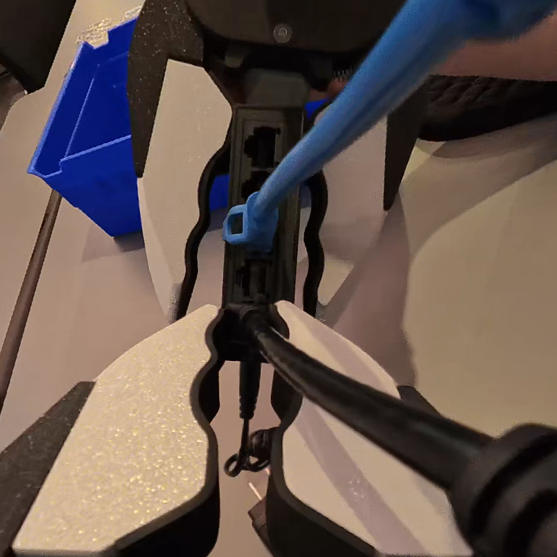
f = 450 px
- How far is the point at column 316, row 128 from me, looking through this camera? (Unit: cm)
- roughly 8.3 centimetres
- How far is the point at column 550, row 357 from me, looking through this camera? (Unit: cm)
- roughly 26.6 centimetres
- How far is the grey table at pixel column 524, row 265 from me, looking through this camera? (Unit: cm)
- roughly 30.7 centimetres
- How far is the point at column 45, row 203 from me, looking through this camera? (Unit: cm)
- roughly 55.7 centimetres
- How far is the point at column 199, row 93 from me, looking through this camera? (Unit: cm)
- roughly 16.4 centimetres
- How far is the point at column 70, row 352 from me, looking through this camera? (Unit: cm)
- roughly 39.0 centimetres
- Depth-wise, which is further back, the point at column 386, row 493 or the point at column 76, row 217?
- the point at column 76, row 217
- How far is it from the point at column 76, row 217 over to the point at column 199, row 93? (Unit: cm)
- roughly 40.8 centimetres
